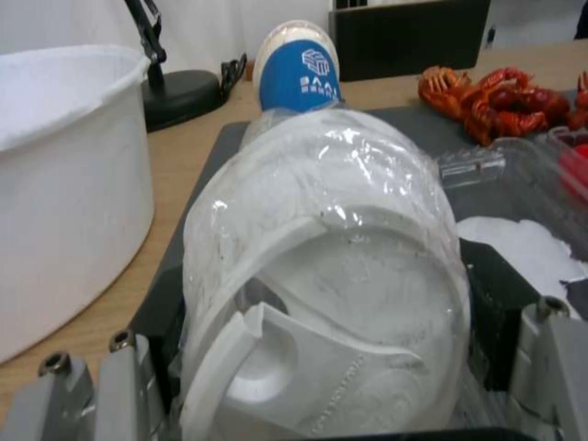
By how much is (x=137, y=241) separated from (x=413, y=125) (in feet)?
0.934

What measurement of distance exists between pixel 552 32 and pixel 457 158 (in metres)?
3.097

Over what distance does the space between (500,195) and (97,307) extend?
272 millimetres

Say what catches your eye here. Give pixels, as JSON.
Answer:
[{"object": "crumpled clear plastic bottle", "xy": [324, 270]}]

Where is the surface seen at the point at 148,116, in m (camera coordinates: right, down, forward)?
(-0.192, -0.107, 0.397)

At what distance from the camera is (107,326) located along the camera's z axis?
0.570ft

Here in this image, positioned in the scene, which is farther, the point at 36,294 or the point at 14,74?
the point at 14,74

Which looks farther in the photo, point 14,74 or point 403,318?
point 14,74

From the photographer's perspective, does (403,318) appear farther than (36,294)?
No

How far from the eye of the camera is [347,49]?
1.485 feet

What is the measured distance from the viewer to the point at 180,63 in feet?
1.879

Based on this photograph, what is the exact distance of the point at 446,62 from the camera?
18.41 inches

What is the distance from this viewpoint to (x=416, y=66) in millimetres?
469

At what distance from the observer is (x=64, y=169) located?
0.143 m

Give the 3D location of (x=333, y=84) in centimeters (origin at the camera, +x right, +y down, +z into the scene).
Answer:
(3.6, -9.3, 26.5)

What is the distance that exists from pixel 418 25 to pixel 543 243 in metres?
0.355

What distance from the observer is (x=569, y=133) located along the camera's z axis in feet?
0.758

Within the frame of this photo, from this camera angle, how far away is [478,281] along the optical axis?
0.095 meters
